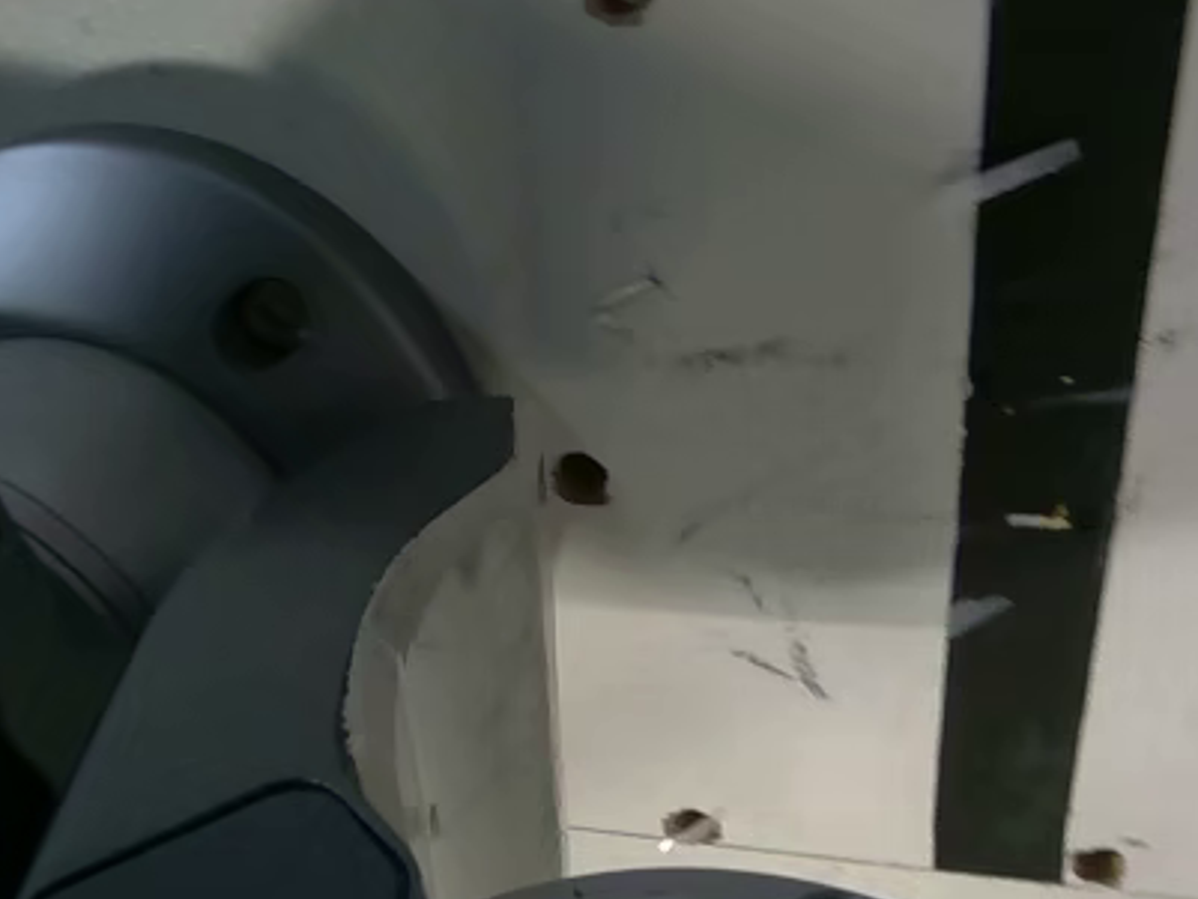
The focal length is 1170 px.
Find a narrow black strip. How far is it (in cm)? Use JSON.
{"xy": [1065, 338], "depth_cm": 14.6}
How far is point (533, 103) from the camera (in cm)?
14.8
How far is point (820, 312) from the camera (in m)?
0.15
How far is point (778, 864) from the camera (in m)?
0.21
